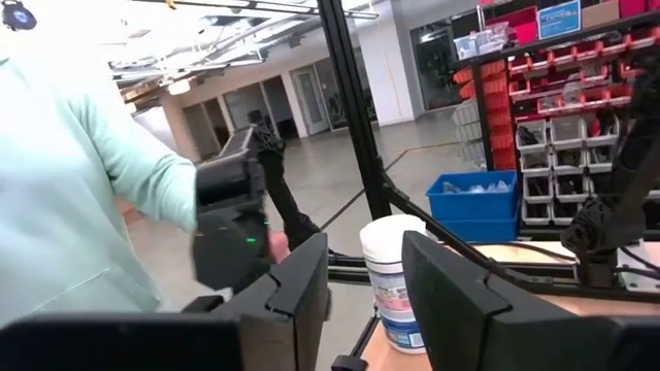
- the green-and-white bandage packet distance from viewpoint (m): green-and-white bandage packet not found
